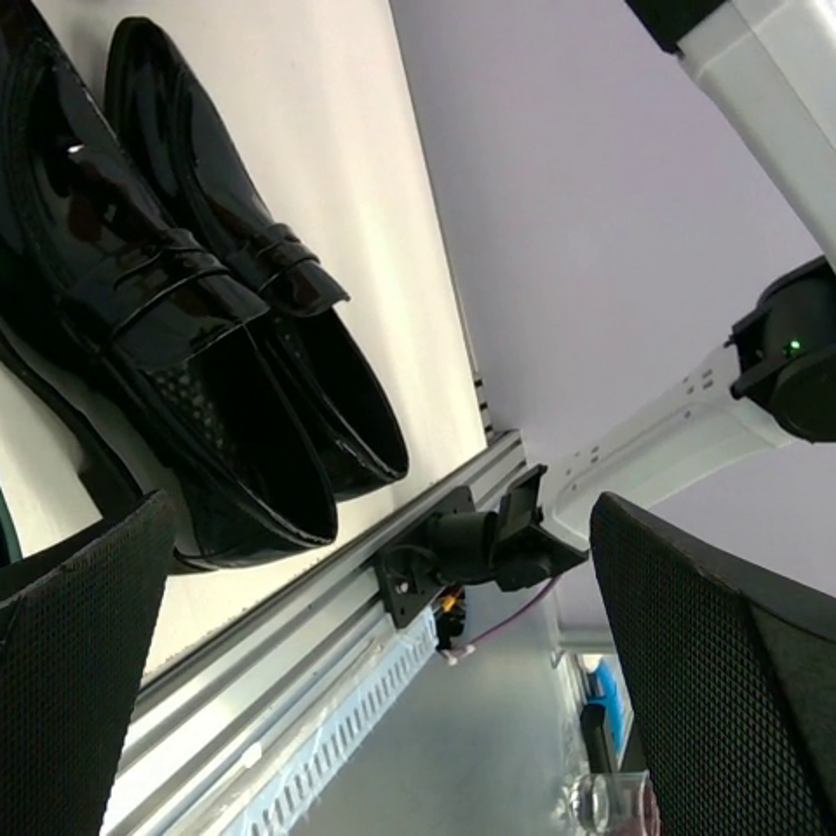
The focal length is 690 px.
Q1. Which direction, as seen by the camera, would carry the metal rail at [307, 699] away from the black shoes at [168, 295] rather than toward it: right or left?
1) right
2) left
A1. 1

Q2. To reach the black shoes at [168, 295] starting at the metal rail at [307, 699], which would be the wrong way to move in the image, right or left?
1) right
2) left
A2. 1

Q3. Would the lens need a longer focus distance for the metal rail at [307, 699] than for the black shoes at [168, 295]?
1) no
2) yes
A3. 2

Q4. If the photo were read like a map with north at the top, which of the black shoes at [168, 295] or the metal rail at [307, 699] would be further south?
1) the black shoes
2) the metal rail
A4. 2

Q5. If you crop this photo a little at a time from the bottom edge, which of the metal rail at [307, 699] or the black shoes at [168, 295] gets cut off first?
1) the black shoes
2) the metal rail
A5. 2

